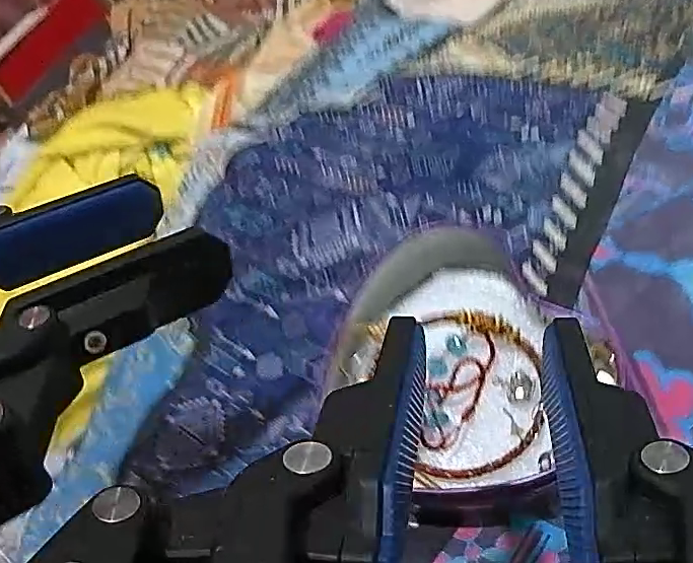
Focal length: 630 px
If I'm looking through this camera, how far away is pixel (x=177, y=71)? 79.1 cm
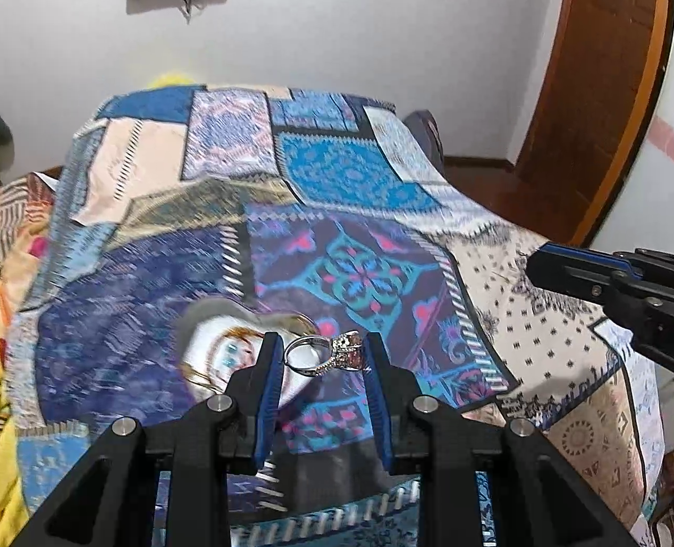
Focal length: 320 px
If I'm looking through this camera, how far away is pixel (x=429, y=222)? 43.4 cm
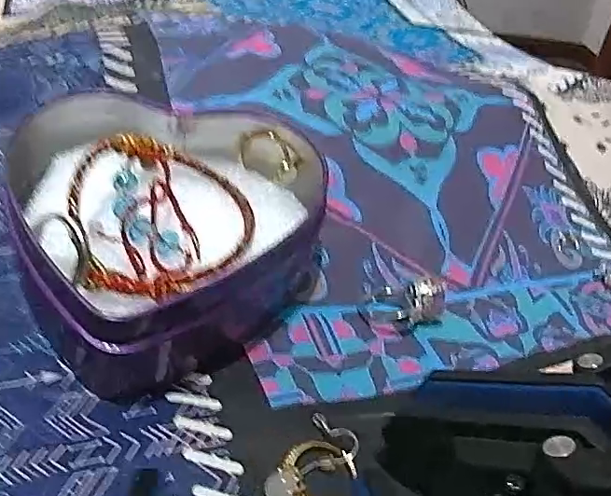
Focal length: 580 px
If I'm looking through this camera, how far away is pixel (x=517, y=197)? 25.1 cm
